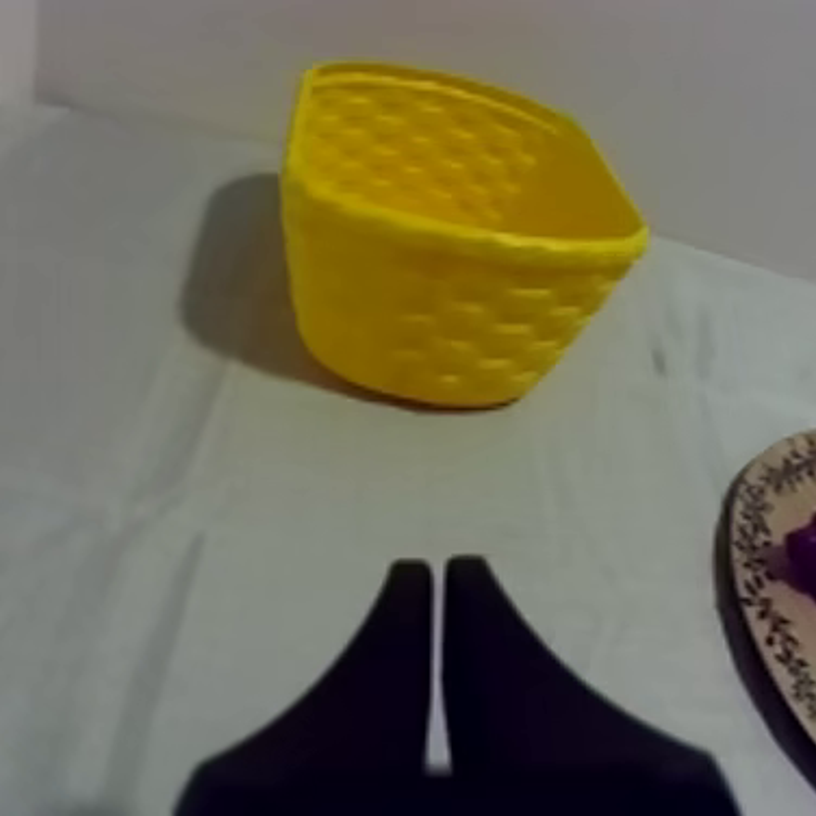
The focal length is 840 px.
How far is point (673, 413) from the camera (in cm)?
50.6
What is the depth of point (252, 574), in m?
0.34
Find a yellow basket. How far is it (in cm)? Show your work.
Pixel: (413, 296)
Edge pixels: (282, 203), (614, 280)
Span in the image = sqrt((614 - 282)^2 + (280 - 203)^2) = 341 px
Actual span: about 16.7 cm
Distance from the camera = focal length * actual span / span in the image = 840 * 16.7 / 341 = 41.1 cm
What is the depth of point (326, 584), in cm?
34.8
